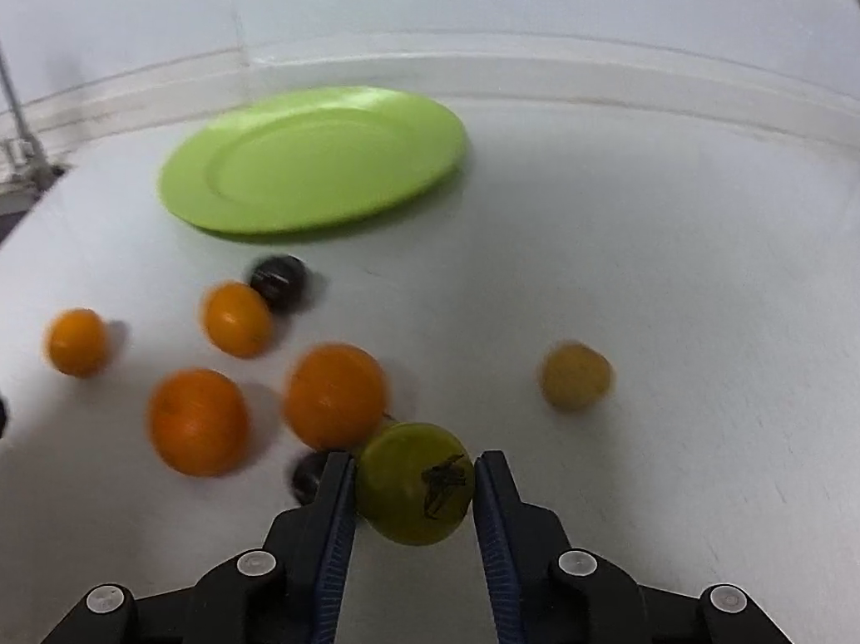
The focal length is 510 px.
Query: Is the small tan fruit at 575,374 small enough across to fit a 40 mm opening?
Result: Yes
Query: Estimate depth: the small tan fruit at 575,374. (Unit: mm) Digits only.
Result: 188
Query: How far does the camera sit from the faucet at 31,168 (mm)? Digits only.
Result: 384
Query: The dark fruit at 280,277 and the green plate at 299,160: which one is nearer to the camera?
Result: dark fruit
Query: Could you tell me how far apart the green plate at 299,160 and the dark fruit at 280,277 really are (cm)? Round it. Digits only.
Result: 15
